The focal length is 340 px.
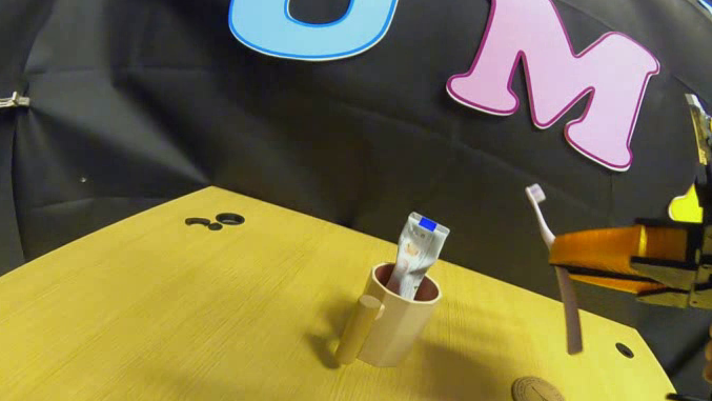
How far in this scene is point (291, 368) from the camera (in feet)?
0.931

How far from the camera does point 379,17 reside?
0.456 meters

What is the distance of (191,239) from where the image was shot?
477 mm

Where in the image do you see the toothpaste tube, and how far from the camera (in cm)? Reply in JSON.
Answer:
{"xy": [415, 251], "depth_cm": 33.5}

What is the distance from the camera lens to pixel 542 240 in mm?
543

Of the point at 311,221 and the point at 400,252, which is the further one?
the point at 311,221

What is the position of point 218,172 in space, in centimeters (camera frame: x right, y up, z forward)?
(-29.3, 7.9, 68.5)

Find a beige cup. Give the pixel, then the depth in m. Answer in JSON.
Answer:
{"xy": [392, 327], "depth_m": 0.301}

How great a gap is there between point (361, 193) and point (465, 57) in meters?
0.331

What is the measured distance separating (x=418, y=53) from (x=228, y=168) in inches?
17.76

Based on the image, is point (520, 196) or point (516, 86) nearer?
point (516, 86)

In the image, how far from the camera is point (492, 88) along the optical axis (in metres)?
0.471

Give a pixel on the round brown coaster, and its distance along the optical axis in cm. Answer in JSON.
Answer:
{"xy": [538, 399], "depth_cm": 29.4}

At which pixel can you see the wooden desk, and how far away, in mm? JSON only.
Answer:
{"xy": [129, 334], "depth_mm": 257}

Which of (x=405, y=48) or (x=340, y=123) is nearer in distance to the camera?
(x=405, y=48)

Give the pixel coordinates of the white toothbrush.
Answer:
[573, 324]

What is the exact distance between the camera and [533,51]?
424 millimetres

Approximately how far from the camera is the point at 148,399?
7.63 inches

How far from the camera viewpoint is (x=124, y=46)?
1.731ft

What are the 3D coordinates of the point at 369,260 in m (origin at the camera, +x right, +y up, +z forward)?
(0.024, -0.113, 0.555)

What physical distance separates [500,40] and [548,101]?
0.128 metres

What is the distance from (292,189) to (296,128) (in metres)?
0.143
